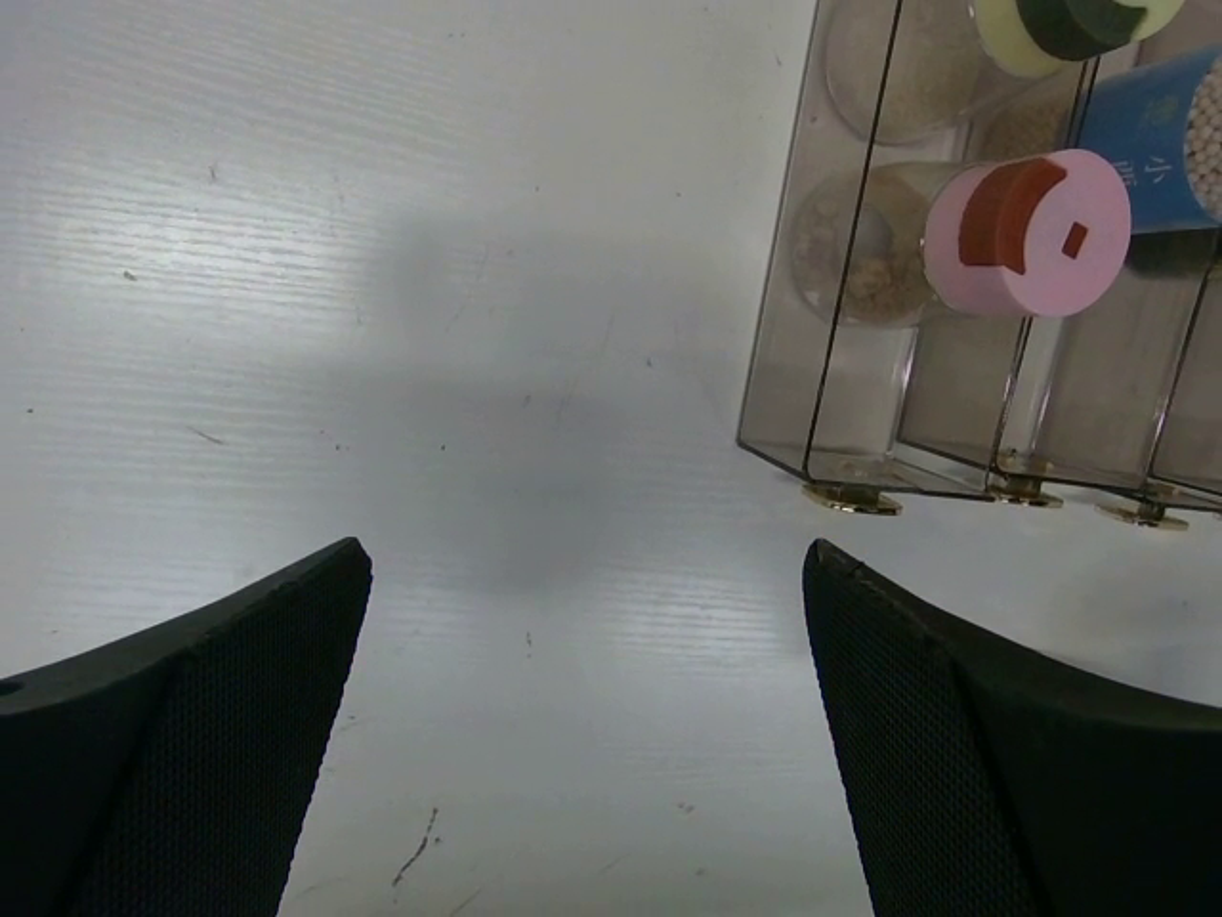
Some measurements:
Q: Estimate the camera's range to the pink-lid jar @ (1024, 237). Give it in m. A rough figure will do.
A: Approximately 0.21 m.
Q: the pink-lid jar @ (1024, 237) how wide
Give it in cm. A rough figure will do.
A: Approximately 5 cm.
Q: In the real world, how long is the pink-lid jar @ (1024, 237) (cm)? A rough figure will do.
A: Approximately 12 cm.
